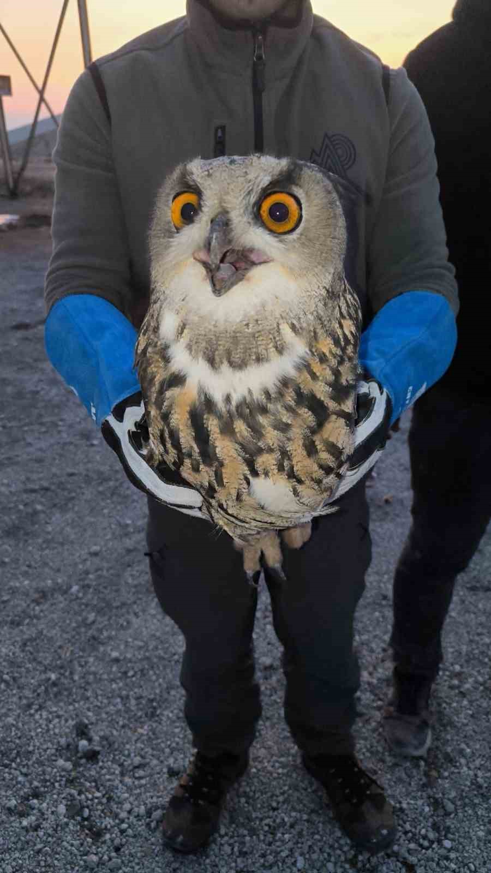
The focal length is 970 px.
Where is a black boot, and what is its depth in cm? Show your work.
Position in the image: (200, 800)
Edge pixels: (172, 848), (227, 752)
Size in the image = √((227 - 172)² + (848 - 752)²) = 111 px
Real size ≈ 20.3 cm
Depth = focal length × real size / size in the image = 970 × 20.3 / 111 = 177.4 cm
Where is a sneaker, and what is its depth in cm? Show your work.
Position in the image: (354, 801)
Edge pixels: (322, 754), (389, 848)
Size in the image = √((389 - 322)² + (848 - 754)²) = 115 px
Real size ≈ 21.0 cm
Depth = focal length × real size / size in the image = 970 × 21.0 / 115 = 177.1 cm
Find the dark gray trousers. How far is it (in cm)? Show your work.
Position in the image: (297, 624)
Edge pixels: (200, 519), (315, 753)
Size in the image = √((315 - 200)² + (753 - 519)²) = 261 px
Real size ≈ 43.6 cm
Depth = focal length × real size / size in the image = 970 × 43.6 / 261 = 162.0 cm
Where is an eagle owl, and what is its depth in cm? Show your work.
Position in the image: (251, 343)
Edge pixels: (244, 158), (258, 567)
Size in the image = √((258 - 244)² + (567 - 158)²) = 409 px
Real size ≈ 51.2 cm
Depth = focal length × real size / size in the image = 970 × 51.2 / 409 = 121.4 cm
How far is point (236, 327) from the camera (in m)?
1.18
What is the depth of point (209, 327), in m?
1.18
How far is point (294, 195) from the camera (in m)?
1.15
